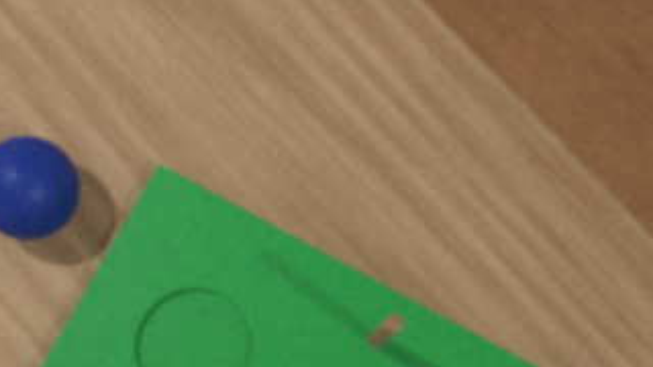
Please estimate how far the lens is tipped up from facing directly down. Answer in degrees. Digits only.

14

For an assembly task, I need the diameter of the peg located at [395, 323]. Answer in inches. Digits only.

0.2

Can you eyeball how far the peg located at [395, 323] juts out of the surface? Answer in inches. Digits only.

2.6

